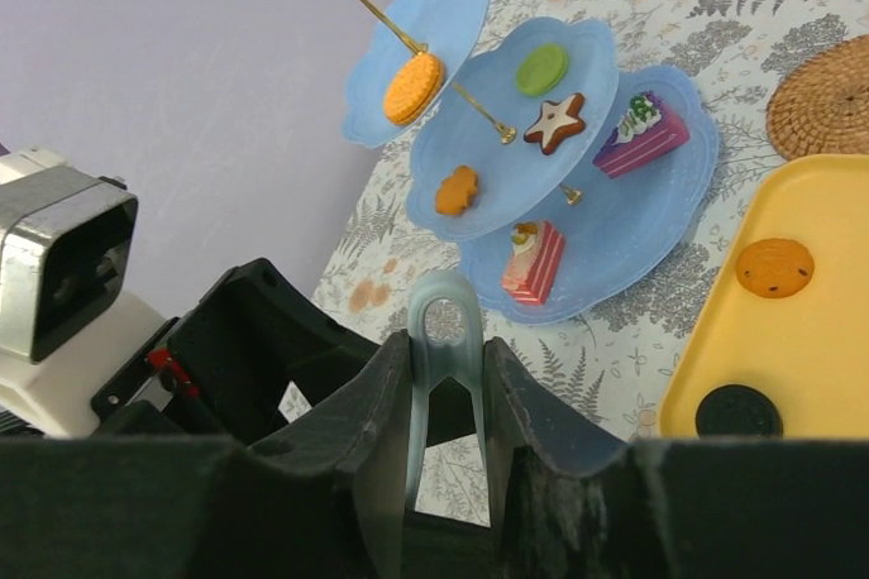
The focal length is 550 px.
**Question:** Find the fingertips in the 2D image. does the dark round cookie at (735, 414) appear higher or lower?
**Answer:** The dark round cookie at (735, 414) is lower in the 2D image.

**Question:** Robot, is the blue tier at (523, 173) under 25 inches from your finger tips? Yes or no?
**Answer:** yes

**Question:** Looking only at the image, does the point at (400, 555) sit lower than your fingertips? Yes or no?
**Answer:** Yes.

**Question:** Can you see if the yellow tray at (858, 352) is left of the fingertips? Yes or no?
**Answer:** no

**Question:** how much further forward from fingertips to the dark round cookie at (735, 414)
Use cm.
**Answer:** Approx. 6.2 centimetres.

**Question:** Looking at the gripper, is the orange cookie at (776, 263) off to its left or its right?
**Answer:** Confirmed: right.

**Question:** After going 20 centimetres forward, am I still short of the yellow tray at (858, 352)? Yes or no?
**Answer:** no

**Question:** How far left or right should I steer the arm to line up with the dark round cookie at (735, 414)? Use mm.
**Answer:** 165 millimetres right, roughly.

